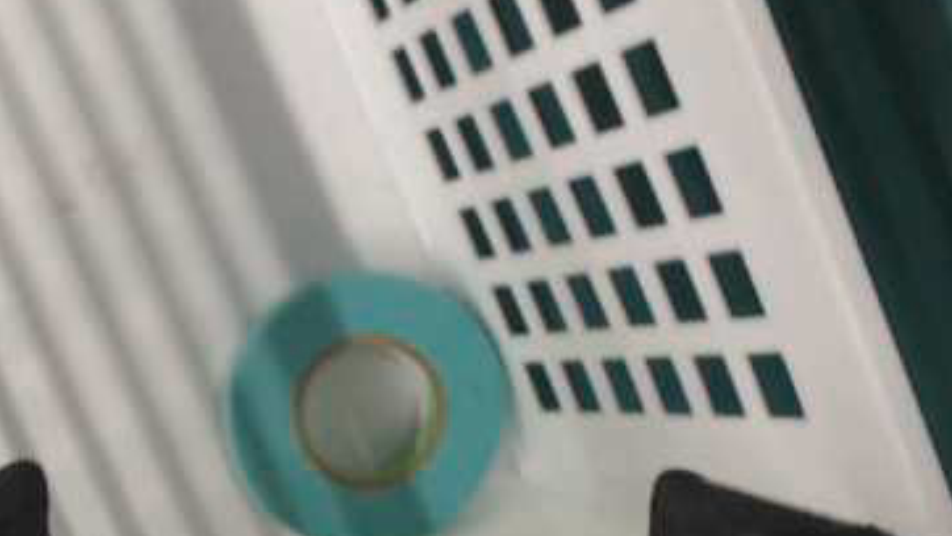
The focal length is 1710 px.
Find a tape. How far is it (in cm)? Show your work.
Position in the image: (364, 411)
Endpoints: (238, 365), (493, 457)
Span in the image = sqrt((493 - 238)^2 + (457 - 365)^2) = 271 px
Physical span ≈ 5.3 cm
Distance from the camera = focal length * physical span / span in the image = 1710 * 5.3 / 271 = 33.4 cm
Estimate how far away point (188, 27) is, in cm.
32.0
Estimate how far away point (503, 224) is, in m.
0.309
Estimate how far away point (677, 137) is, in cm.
24.1
